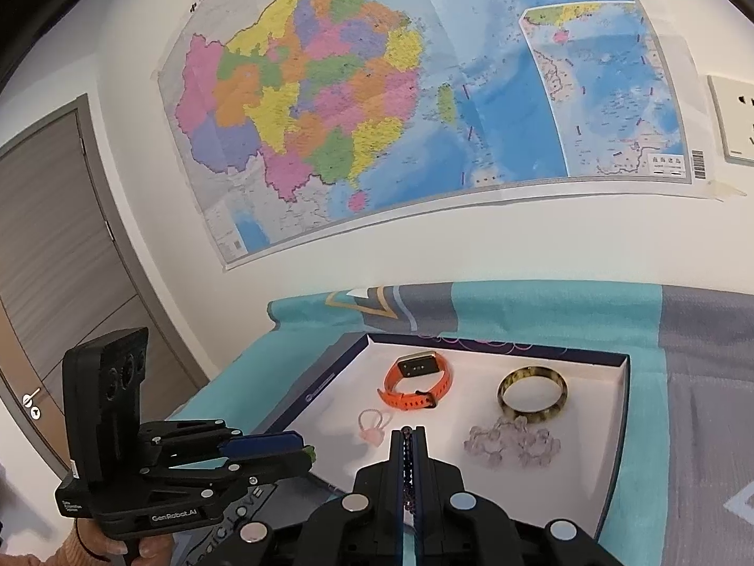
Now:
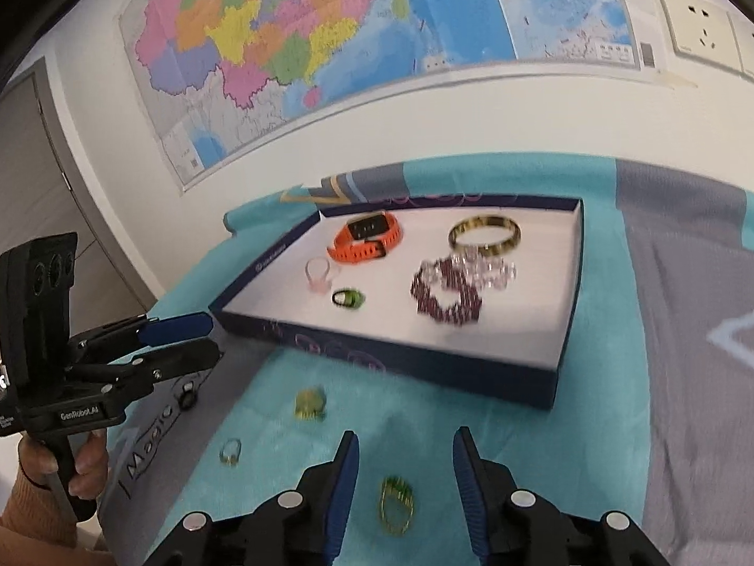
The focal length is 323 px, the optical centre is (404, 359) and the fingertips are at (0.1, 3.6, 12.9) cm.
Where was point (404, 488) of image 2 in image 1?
out of view
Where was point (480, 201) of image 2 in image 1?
[530, 351]
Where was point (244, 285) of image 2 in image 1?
[295, 416]
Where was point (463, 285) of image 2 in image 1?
[509, 460]
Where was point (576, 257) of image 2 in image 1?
[618, 429]
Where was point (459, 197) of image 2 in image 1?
[510, 345]
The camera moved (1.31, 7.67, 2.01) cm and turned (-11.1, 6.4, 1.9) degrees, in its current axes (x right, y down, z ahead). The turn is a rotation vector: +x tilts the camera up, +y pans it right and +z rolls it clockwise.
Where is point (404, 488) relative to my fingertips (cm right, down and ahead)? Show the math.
Match in image 1: out of view, so can't triangulate
Depth ≈ 13.8 cm
Right of the camera ≈ 0.0 cm
Down from the camera ≈ 5.8 cm
From the fingertips = (right, down, depth) - fingertips = (0.0, 5.8, 13.8) - (0.1, 3.6, 12.9) = (-0.1, 2.2, 0.9) cm
Between the fingers? no
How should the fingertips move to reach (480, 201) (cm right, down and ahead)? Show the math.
Match in image 1: (530, 351)
Lens distortion: too large to triangulate
Depth ≈ 25.9 cm
Right of the camera ≈ 6.9 cm
Down from the camera ≈ -14.2 cm
From the fingertips = (right, down, depth) - fingertips = (6.9, -14.2, 25.9) - (0.1, 3.6, 12.9) = (6.8, -17.8, 13.0) cm
Between the fingers? no
